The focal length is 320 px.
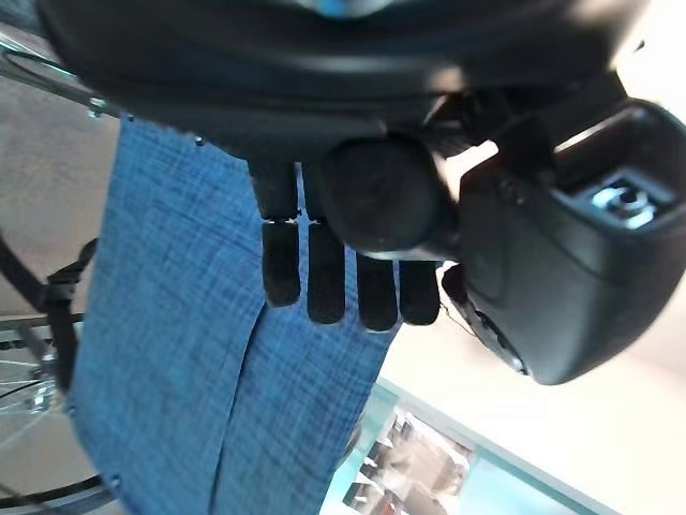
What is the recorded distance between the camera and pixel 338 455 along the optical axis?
225mm

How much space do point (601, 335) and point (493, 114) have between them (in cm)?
4.6

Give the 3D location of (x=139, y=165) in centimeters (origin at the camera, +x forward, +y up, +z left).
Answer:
(40.0, 12.6, 27.0)

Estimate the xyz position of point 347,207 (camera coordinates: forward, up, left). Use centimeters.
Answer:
(7.4, 1.4, 0.2)

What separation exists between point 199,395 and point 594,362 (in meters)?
0.33

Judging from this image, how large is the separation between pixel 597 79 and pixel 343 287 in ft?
0.34

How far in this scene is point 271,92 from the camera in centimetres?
4.9

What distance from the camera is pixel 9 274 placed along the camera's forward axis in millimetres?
556

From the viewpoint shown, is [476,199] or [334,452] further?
[334,452]

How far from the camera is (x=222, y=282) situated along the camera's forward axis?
0.30m

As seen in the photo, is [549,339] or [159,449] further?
[159,449]

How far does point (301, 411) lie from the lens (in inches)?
9.63

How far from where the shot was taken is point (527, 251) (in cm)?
6.4

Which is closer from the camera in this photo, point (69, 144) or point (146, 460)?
point (146, 460)

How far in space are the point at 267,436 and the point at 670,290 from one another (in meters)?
0.28

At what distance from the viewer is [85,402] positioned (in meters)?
0.43

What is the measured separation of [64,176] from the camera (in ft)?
1.96
